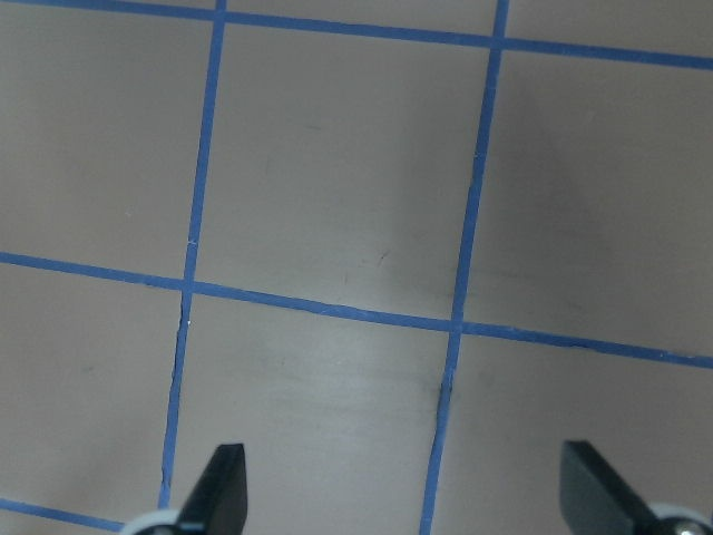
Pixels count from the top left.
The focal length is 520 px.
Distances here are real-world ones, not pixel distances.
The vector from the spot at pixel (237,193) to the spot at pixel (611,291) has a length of 331 mm.
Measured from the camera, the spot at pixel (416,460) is 455 mm away.
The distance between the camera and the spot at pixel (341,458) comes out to 461 mm.
